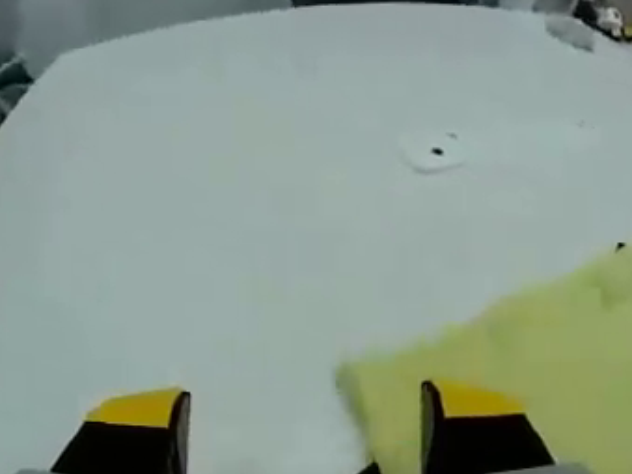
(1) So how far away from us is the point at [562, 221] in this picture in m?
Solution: 0.261
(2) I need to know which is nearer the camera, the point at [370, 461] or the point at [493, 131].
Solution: point at [370, 461]
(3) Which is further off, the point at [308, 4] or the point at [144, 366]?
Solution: point at [308, 4]
